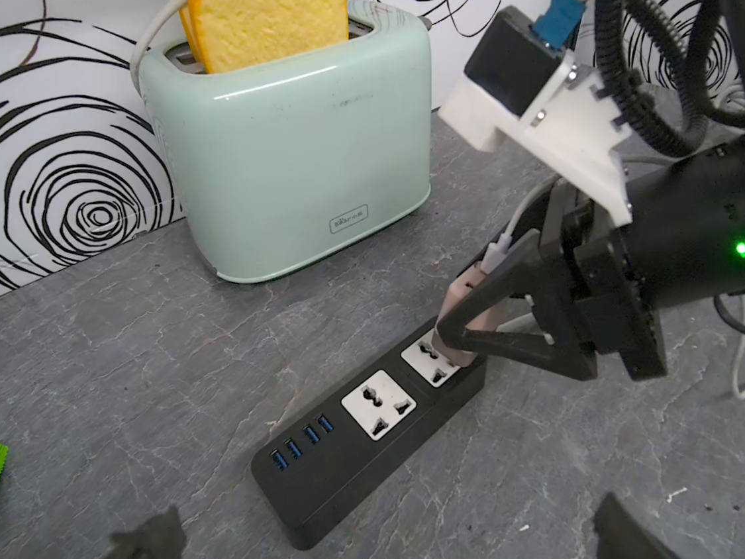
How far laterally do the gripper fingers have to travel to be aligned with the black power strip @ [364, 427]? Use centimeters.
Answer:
1.2 centimeters to the left, roughly.
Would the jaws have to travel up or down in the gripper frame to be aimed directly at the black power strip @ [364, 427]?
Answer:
Move the gripper down.
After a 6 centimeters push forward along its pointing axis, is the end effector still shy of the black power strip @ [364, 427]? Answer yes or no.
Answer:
Yes.
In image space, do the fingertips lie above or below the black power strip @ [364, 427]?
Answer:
The fingertips appear below the black power strip @ [364, 427] in the picture.
